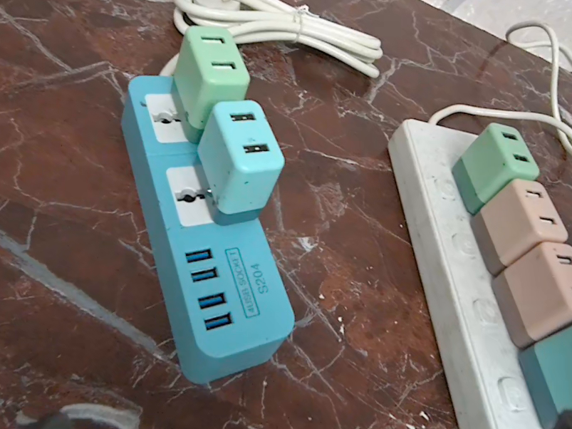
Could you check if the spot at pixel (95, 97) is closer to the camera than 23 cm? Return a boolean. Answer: False
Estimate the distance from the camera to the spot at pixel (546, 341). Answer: ~25 cm.
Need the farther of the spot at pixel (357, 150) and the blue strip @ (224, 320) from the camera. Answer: The spot at pixel (357, 150).
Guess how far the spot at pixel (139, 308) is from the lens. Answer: ~24 cm.
